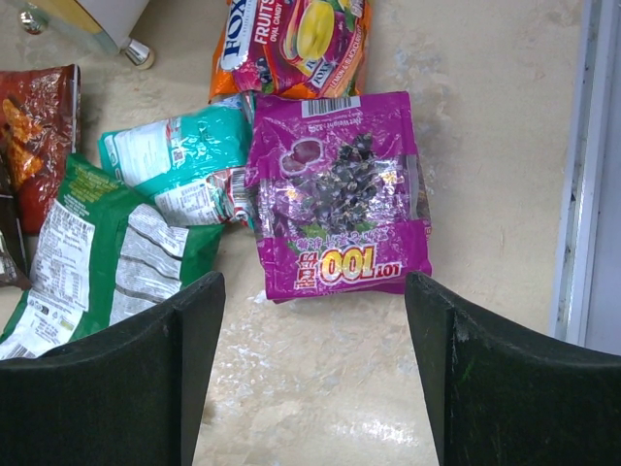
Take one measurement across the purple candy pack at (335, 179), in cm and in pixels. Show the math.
Physical size ≈ 14.8 cm
Endpoints: (329, 102), (344, 290)
Size in pixels = sqrt((344 - 329)^2 + (290 - 102)^2) = 189 px
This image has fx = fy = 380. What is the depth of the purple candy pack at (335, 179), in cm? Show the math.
Distance from the camera = focal length * physical size / size in pixels = 380 * 14.8 / 189 = 29.8 cm
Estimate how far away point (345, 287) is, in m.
0.29
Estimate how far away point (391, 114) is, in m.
0.29
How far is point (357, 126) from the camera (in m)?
0.29
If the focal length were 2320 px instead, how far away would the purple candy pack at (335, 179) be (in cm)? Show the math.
Distance from the camera = focal length * physical size / size in pixels = 2320 * 14.8 / 189 = 181.7 cm
